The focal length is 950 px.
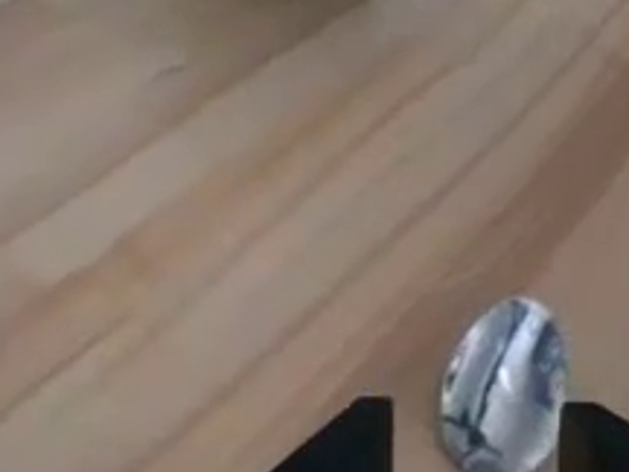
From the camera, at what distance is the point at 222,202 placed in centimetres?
35.4

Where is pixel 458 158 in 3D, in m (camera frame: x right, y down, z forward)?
(0.061, -0.032, 0.396)

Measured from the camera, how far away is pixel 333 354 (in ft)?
1.04

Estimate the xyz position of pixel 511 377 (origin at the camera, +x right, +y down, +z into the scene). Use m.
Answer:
(0.064, 0.046, 0.299)

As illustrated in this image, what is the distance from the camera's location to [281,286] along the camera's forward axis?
1.091ft

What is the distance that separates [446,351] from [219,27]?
7.20 inches

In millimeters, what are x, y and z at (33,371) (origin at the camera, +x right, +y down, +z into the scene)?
(-84, 41, 292)

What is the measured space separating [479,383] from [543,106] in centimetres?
17.7

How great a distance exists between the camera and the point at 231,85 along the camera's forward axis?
0.40 m

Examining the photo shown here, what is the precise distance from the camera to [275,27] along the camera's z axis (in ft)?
1.41

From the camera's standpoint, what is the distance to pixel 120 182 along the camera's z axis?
1.148 feet

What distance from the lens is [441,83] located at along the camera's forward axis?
427 millimetres

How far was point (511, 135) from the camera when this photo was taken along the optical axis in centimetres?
41.4

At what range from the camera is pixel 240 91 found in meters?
0.40

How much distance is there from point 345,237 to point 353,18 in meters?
0.14
